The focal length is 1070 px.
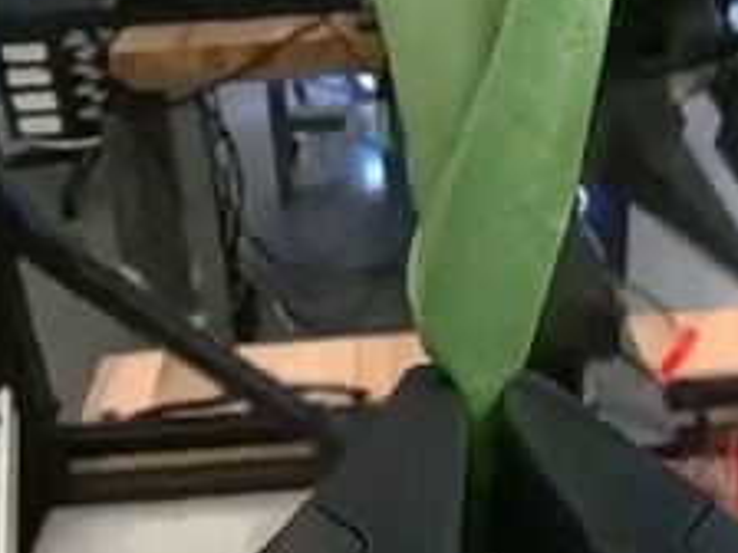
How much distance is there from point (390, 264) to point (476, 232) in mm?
2399

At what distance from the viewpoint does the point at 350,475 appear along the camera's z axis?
79 mm

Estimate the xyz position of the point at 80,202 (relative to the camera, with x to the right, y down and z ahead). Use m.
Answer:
(-0.795, -0.207, 2.962)

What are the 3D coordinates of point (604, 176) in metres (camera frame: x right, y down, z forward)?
(0.085, -0.036, 0.380)

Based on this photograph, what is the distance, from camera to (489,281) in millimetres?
103

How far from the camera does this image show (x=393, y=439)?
86 millimetres

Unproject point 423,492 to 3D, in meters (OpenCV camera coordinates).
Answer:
(0.004, 0.015, 0.076)

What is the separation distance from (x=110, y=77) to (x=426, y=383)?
1858mm

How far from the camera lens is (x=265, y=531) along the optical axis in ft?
2.449

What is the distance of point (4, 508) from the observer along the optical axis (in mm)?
704

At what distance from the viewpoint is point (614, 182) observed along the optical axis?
379 millimetres

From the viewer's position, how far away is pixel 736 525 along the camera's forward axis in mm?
71

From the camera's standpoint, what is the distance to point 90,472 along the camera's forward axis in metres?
0.802

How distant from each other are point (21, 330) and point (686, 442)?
46.5 centimetres

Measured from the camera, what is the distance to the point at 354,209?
277.5 centimetres
